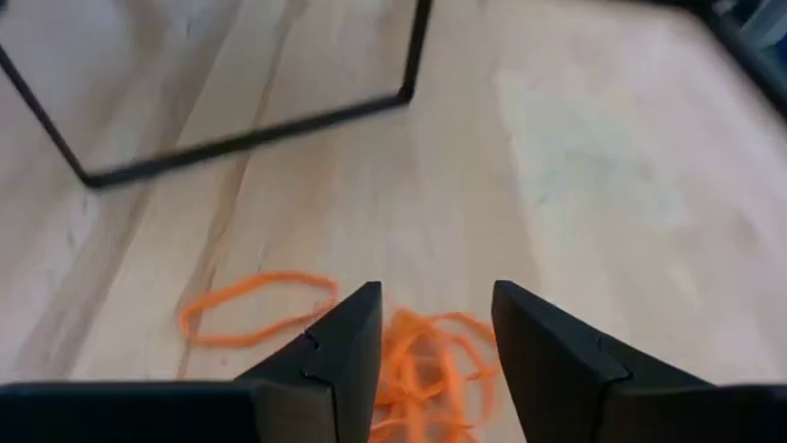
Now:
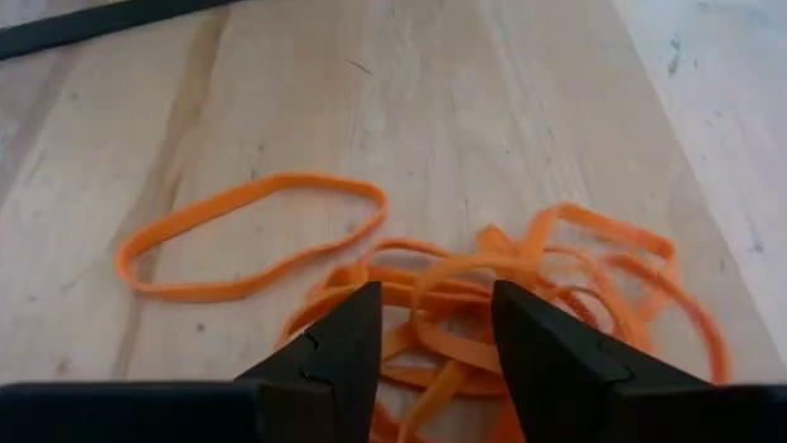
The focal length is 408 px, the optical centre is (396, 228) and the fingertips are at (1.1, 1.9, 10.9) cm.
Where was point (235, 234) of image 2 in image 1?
[246, 308]
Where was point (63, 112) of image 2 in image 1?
[147, 223]
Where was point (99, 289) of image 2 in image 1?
[166, 338]
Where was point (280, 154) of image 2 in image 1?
[275, 258]
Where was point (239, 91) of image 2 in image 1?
[252, 213]
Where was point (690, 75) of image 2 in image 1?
[554, 206]
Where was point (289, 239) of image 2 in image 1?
[278, 312]
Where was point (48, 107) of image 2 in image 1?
[138, 220]
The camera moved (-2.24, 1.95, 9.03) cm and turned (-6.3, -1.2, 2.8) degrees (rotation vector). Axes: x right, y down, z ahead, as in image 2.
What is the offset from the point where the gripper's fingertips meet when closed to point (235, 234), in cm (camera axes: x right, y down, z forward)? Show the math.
In image 1: (246, 308)
Lens distortion: small
Corrected for the turn = (246, 308) rotated by (6.3, 1.2, -2.8) degrees = (261, 269)
Disparity in y = 269 - 234 = 35 px
Pixels from centre = 269 - 228 = 41 px
Depth = (focal length * move down - pixels from centre * move ahead) / disparity = (408 * 1.95 - 41 * 9.03) / 35 = (795.6 - 370.23) / 35 = 425.37 / 35 = 12.2 cm
Right of the camera = (x - centre x) * depth / focal length = (235 - 396) * 12.2 / 408 = -4.8 cm
Down from the camera = (y - centre y) * depth / focal length = (234 - 228) * 12.2 / 408 = 0.2 cm
Offset = (right, down, depth) - fingertips = (-4.8, 0.2, 12.2) - (1.1, 1.9, 10.9) = (-5.9, -1.7, 1.3) cm
Between the fingers? no
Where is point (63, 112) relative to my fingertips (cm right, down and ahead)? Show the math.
In image 1: (147, 223)
Lens distortion: small
Corrected for the turn = (147, 223) rotated by (6.3, 1.2, -2.8) degrees = (156, 190)
Disparity in x = 156 - 63 = 93 px
Pixels from centre = 156 - 396 = -240 px
Depth = (focal length * move right - pixels from centre * move ahead) / disparity = (408 * (-2.24) - (-240) * 9.03) / 93 = (-913.92 - (-2167.2)) / 93 = 1253.28 / 93 = 13.5 cm
Right of the camera ≈ -11.2 cm
Down from the camera ≈ -3.9 cm
Offset = (right, down, depth) - fingertips = (-11.2, -3.9, 13.5) - (1.1, 1.9, 10.9) = (-12.3, -5.8, 2.6) cm
Between the fingers? no
